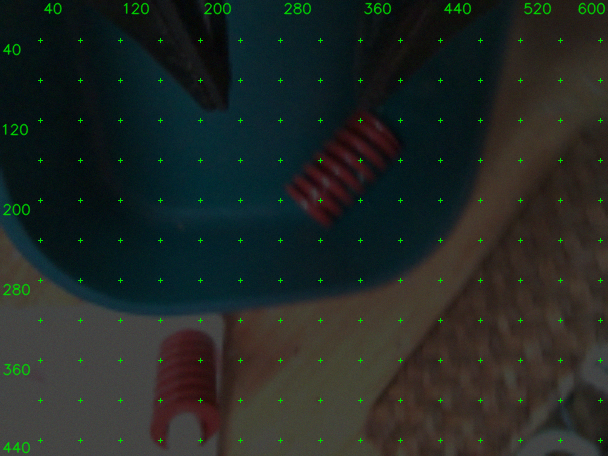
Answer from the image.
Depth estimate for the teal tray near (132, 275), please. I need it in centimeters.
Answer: From the lens, the teal tray near (132, 275) is about 13.9 cm away.
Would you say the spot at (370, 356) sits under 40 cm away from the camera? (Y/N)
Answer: Y.
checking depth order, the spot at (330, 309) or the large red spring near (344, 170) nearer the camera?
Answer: The nearer to the camera, of the spot at (330, 309) and the large red spring near (344, 170), is the large red spring near (344, 170).
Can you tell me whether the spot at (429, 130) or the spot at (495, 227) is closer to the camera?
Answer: Of the spot at (495, 227) and the spot at (429, 130), the one nearer the lens is the spot at (429, 130).
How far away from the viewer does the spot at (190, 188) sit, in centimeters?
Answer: From the viewpoint of this photo, the spot at (190, 188) is 18.1 cm away.
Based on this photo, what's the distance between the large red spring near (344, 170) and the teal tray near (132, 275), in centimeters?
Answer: The direct distance between the large red spring near (344, 170) and the teal tray near (132, 275) works out to 9.9 cm.
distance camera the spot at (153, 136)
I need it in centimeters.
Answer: The camera's distance to the spot at (153, 136) comes out to 16.8 cm.
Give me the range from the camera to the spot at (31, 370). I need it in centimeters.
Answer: The spot at (31, 370) is at a depth of 18.7 cm.
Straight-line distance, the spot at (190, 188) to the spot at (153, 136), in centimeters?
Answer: The spot at (190, 188) and the spot at (153, 136) are 2.9 cm apart.
